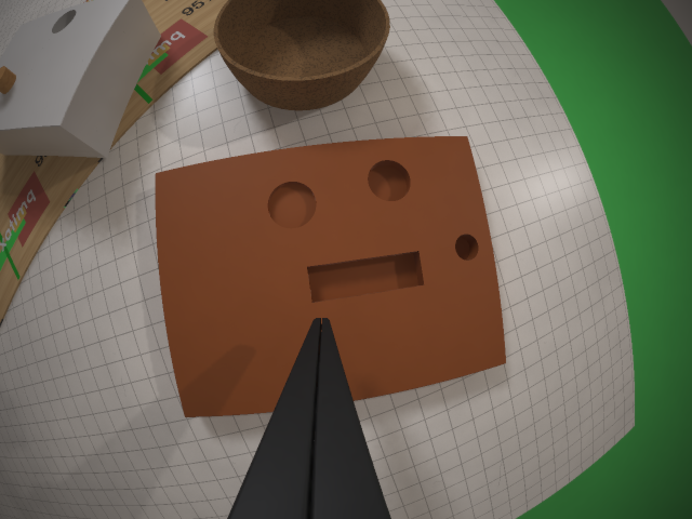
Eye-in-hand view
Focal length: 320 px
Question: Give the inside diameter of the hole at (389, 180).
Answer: 2.4 cm

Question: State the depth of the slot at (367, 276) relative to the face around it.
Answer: 1.0 cm

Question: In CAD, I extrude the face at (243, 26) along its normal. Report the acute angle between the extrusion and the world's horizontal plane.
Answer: 12 degrees

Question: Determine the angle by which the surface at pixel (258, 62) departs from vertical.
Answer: 90 degrees

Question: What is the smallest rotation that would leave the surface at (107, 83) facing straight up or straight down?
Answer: 90 degrees

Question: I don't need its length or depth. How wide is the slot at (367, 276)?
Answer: 1.8 cm

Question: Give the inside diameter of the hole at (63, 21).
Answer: 2.4 cm

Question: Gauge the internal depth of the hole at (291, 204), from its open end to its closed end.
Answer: 0.4 cm

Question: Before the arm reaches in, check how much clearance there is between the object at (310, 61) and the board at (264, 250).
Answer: 2.8 cm

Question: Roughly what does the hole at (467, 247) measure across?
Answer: 1.5 cm

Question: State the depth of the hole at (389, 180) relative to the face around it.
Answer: 0.8 cm

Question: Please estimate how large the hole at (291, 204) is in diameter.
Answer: 2.6 cm

